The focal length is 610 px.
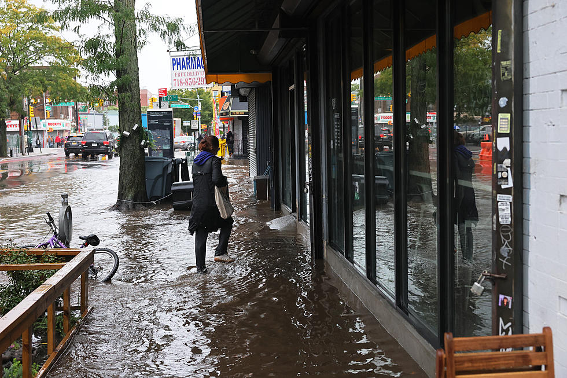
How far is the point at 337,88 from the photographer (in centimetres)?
754

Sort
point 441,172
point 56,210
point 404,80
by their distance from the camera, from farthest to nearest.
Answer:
point 56,210 > point 404,80 > point 441,172

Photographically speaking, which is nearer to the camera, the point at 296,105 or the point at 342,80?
the point at 342,80

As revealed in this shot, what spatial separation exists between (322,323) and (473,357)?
3566mm

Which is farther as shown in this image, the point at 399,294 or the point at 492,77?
the point at 399,294

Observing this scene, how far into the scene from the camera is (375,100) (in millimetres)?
5785

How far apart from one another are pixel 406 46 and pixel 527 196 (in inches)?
86.5

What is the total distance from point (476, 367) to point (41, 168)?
113 feet

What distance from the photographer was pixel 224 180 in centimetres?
809

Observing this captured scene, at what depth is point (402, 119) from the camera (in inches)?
198

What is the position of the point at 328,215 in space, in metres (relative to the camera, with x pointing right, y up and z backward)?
(0.61, -0.36, -8.25)

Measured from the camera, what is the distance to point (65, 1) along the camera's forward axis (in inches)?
589

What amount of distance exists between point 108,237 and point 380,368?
7.88m

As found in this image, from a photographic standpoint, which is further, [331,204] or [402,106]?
[331,204]

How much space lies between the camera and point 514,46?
295 cm

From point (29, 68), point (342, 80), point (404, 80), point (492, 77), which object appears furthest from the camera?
point (29, 68)

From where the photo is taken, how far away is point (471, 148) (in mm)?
3721

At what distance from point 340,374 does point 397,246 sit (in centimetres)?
122

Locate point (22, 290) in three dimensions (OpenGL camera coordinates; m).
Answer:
(-2.51, -0.98, -5.84)

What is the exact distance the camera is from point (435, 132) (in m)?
4.23

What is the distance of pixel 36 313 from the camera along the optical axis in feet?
13.8

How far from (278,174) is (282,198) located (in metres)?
0.56

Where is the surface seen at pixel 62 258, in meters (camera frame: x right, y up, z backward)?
(-2.32, -0.73, -6.35)
